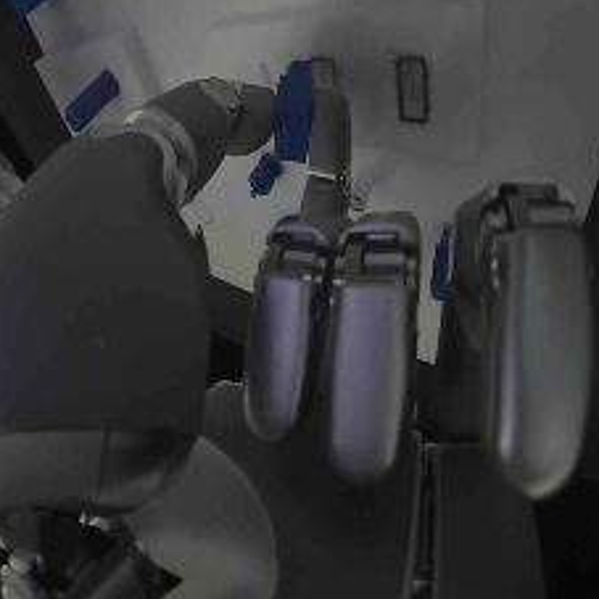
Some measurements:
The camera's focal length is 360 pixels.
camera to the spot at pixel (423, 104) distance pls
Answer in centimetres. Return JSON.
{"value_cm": 12.3}
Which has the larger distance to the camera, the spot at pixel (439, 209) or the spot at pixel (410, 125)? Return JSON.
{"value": "spot at pixel (439, 209)"}
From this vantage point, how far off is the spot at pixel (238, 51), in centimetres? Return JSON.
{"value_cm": 14.0}
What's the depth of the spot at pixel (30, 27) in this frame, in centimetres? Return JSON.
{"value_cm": 21.9}
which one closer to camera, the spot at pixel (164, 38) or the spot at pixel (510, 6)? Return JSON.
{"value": "spot at pixel (510, 6)"}
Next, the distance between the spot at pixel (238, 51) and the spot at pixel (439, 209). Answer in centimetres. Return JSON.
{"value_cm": 11.3}
